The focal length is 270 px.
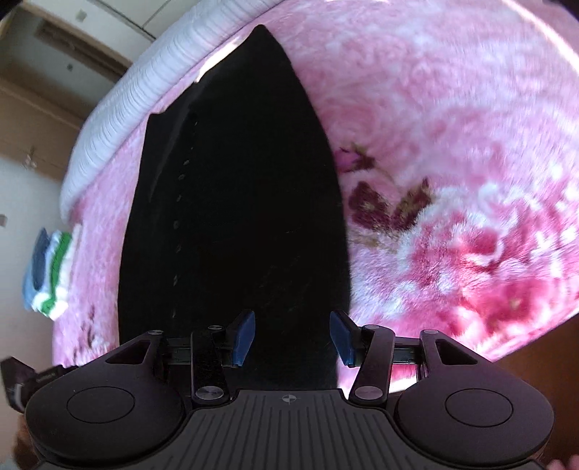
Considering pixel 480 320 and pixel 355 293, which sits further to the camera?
pixel 355 293

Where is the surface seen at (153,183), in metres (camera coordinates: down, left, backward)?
(-0.132, 0.264, -0.468)

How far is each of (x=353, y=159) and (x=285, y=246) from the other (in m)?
0.105

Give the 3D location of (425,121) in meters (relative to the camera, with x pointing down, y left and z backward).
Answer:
(-0.122, -0.128, -0.209)

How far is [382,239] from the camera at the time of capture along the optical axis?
0.204m

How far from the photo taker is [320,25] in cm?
36.1

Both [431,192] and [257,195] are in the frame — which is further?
[257,195]

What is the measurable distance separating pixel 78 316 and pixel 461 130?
89.4cm

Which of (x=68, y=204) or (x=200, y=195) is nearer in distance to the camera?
(x=200, y=195)

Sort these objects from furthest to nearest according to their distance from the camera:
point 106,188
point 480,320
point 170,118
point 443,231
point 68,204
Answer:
1. point 68,204
2. point 106,188
3. point 170,118
4. point 443,231
5. point 480,320

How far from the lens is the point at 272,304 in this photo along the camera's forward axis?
0.780 ft

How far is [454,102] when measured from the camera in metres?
0.195

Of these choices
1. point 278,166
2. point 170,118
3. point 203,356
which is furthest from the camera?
point 170,118

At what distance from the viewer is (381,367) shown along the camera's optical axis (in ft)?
0.223

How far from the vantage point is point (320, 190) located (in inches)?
9.68

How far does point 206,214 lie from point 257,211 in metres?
0.085

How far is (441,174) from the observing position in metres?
0.189

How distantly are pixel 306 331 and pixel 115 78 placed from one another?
11.475ft

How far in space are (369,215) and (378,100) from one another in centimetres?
14.0

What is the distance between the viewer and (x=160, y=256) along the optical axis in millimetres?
364

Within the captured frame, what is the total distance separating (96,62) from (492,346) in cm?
369.9

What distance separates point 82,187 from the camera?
863mm

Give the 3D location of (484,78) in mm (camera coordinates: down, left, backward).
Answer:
(-177, -200, -179)
